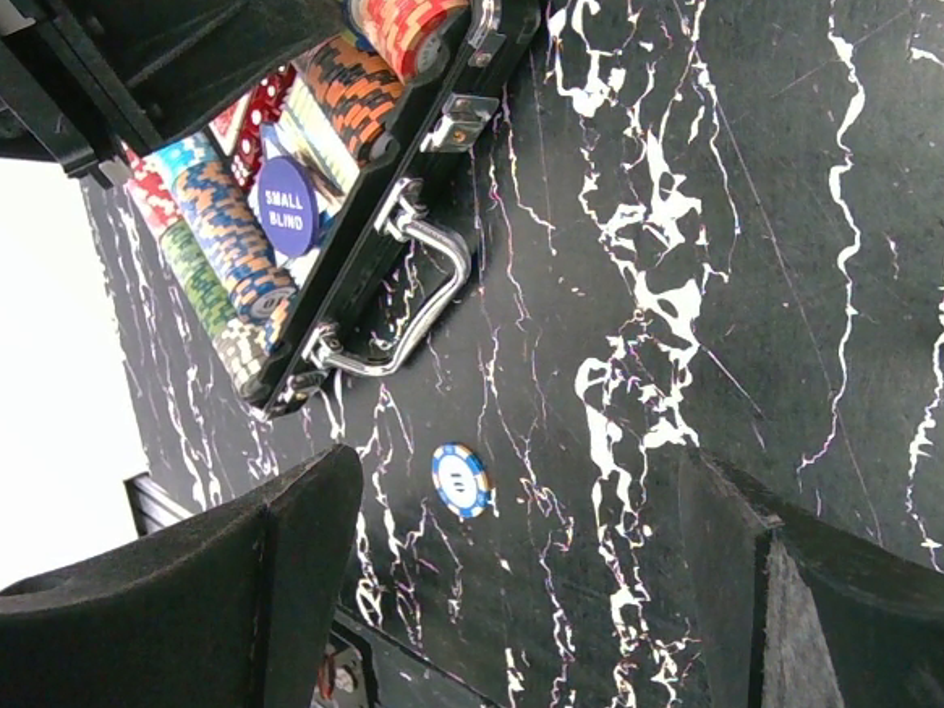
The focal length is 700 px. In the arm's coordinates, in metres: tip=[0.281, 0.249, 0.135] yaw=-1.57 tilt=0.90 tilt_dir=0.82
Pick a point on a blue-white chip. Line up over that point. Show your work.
Blue-white chip: pixel (457, 469)
Going straight down, the gripper lands at: (766, 349)
Gap right in the picture ≈ -0.157 m
Gap up in the picture ≈ -0.090 m
Picture right, in the arm's axes = (cos(yaw), sin(yaw)) = (cos(-1.57), sin(-1.57)) = (0.001, -1.000)
Picture up, in the arm's axes = (-sin(yaw), cos(yaw)) = (1.000, 0.001)
Move = gap right × picture right + gap up × picture up = -0.157 × (0.001, -1.000) + (-0.090) × (1.000, 0.001) = (-0.090, 0.157) m
Target = tip + move = (0.281, 0.249) + (-0.090, 0.157) = (0.191, 0.406) m
Distance to move = √((-0.090)² + 0.157²) = 0.181 m
Lined up before moving (within 0.02 m)? 0.181 ≥ 0.02, so no
